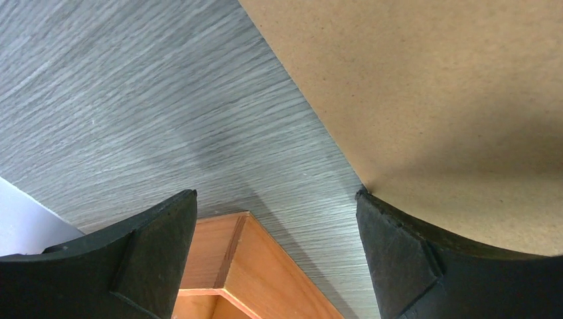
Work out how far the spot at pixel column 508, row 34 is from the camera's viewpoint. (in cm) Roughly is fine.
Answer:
~8 centimeters
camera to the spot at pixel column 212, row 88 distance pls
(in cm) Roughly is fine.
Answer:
~12 centimeters
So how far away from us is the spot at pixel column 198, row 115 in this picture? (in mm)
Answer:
~131 millimeters
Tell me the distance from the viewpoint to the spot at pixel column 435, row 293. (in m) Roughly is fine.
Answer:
~0.07 meters
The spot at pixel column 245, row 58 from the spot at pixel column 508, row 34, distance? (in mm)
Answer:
~84 millimeters
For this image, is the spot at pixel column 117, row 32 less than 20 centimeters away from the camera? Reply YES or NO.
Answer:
YES
